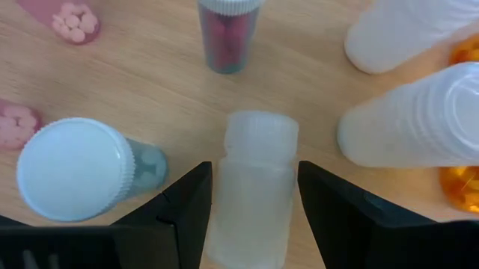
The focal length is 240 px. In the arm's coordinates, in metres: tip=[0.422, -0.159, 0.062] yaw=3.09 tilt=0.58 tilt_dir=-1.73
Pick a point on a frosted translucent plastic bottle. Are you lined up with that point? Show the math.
Frosted translucent plastic bottle: at (251, 187)
Going straight down, the gripper lands at: (260, 174)
Error right in the image ≈ -0.005 m
Error up in the image ≈ -0.006 m
Image right, in the arm's axes = (cos(yaw), sin(yaw)) = (cos(3.09), sin(3.09)) = (-0.999, 0.052)
Image up, in the arm's axes = (-sin(yaw), cos(yaw)) = (-0.052, -0.999)
Move = error right × image right + error up × image up = -0.005 × (-0.999, 0.052) + (-0.006) × (-0.052, -0.999) = (0.005, 0.006) m
Goal = tip + move = (0.422, -0.159) + (0.005, 0.006) = (0.427, -0.153) m
Length of the move = √(0.005² + 0.006²) = 0.008 m
Lined up (within 0.02 m)? 0.008 < 0.02, so yes
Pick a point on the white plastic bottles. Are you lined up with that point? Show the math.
White plastic bottles: at (412, 130)
Going straight down, the gripper lands at: (260, 174)
Error right in the image ≈ 0.044 m
Error up in the image ≈ 0.012 m
Image right, in the arm's axes = (cos(yaw), sin(yaw)) = (cos(3.09), sin(3.09)) = (-0.999, 0.052)
Image up, in the arm's axes = (-sin(yaw), cos(yaw)) = (-0.052, -0.999)
Move = error right × image right + error up × image up = 0.044 × (-0.999, 0.052) + 0.012 × (-0.052, -0.999) = (-0.045, -0.010) m
Goal = tip + move = (0.422, -0.159) + (-0.045, -0.010) = (0.377, -0.169) m
Length of the move = √((-0.045)² + (-0.010)²) = 0.046 m
Lined up (within 0.02 m)? 0.046 ≥ 0.02, so no
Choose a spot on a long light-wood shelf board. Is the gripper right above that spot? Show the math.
Long light-wood shelf board: at (150, 83)
Going straight down, the gripper lands at: (260, 174)
Error right in the image ≈ -0.056 m
Error up in the image ≈ 0.048 m
Image right, in the arm's axes = (cos(yaw), sin(yaw)) = (cos(3.09), sin(3.09)) = (-0.999, 0.052)
Image up, in the arm's axes = (-sin(yaw), cos(yaw)) = (-0.052, -0.999)
Move = error right × image right + error up × image up = -0.056 × (-0.999, 0.052) + 0.048 × (-0.052, -0.999) = (0.053, -0.051) m
Goal = tip + move = (0.422, -0.159) + (0.053, -0.051) = (0.475, -0.210) m
Length of the move = √(0.053² + (-0.051)²) = 0.074 m
Lined up (within 0.02 m)? 0.074 ≥ 0.02, so no
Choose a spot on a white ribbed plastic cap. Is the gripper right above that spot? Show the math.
White ribbed plastic cap: at (71, 168)
Going straight down, the gripper lands at: (260, 174)
Error right in the image ≈ -0.056 m
Error up in the image ≈ -0.002 m
Image right, in the arm's axes = (cos(yaw), sin(yaw)) = (cos(3.09), sin(3.09)) = (-0.999, 0.052)
Image up, in the arm's axes = (-sin(yaw), cos(yaw)) = (-0.052, -0.999)
Move = error right × image right + error up × image up = -0.056 × (-0.999, 0.052) + (-0.002) × (-0.052, -0.999) = (0.056, -0.001) m
Goal = tip + move = (0.422, -0.159) + (0.056, -0.001) = (0.478, -0.160) m
Length of the move = √(0.056² + (-0.001)²) = 0.056 m
Lined up (within 0.02 m)? 0.056 ≥ 0.02, so no
